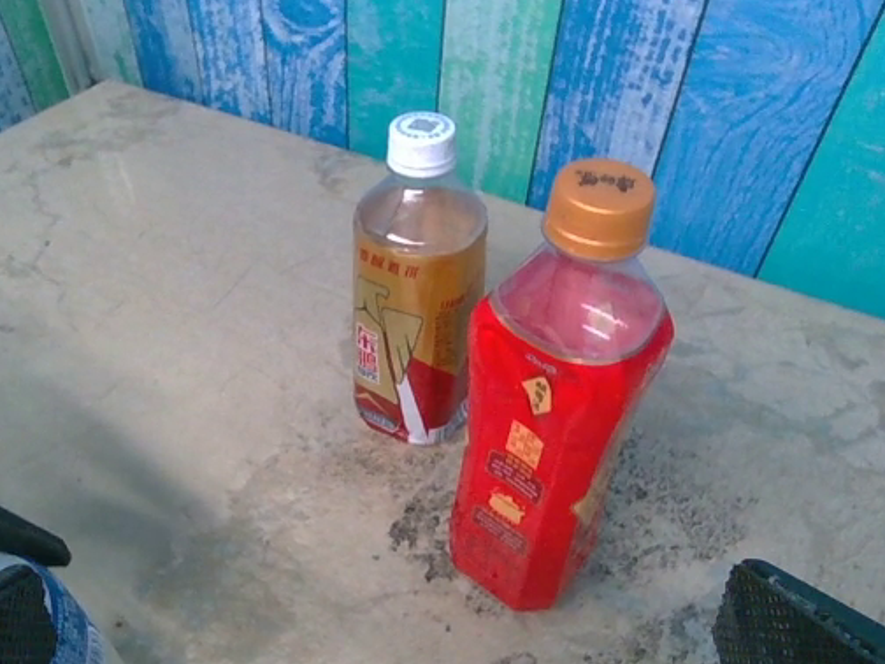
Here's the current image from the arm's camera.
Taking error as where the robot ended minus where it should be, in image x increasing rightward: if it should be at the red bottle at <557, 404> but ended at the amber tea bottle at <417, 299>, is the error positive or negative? Negative
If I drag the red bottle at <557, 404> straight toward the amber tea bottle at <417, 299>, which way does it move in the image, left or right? Left
